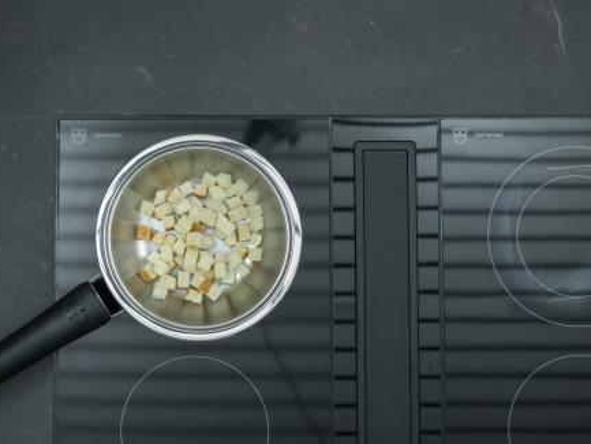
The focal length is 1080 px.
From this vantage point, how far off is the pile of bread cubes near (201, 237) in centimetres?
101.2 cm

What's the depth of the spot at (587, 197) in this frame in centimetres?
102.8 cm

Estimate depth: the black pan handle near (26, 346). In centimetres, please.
97.5 cm

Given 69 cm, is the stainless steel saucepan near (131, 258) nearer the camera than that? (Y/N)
N

